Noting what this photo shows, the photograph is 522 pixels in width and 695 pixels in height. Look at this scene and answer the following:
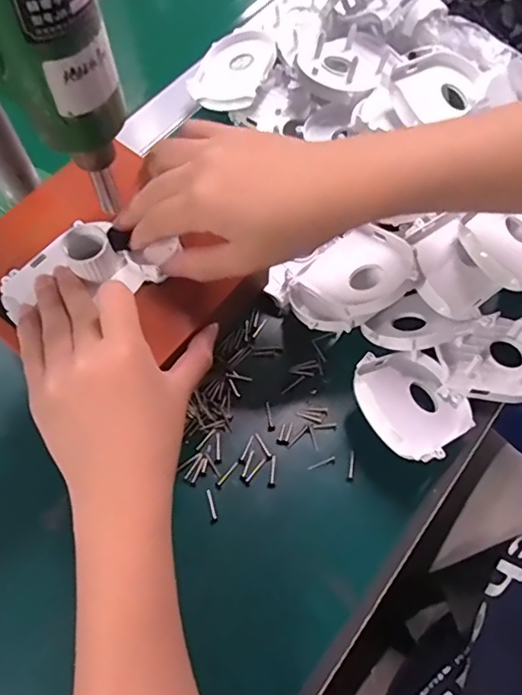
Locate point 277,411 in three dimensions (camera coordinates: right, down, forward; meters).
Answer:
(0.011, 0.044, 0.362)

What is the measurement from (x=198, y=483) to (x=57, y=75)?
0.790 feet

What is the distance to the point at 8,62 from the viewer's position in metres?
0.199

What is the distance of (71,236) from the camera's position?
308mm

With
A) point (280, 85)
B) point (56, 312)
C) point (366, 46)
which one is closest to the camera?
point (56, 312)

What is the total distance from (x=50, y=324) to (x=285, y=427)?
0.163 m

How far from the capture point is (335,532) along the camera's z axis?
1.095 ft

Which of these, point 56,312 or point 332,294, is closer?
point 56,312

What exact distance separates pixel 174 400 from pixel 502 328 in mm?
244

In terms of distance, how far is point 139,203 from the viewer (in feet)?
0.961

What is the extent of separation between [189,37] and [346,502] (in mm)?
971

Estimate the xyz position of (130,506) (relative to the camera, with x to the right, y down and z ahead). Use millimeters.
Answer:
(-64, 78, 257)

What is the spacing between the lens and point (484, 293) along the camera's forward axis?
14.37 inches

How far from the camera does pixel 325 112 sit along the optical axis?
40.1 centimetres

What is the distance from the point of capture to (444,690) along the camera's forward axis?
0.939 feet

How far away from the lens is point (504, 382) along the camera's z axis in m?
0.355

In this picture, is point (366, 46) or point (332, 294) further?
point (366, 46)

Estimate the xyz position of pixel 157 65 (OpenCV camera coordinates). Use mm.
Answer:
(-199, -545, 1018)

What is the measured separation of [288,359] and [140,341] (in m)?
0.133

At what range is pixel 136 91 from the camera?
1.031 metres

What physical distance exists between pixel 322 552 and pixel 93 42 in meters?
0.295

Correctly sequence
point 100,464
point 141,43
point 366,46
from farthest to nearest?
point 141,43 → point 366,46 → point 100,464

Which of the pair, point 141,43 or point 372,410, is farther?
point 141,43
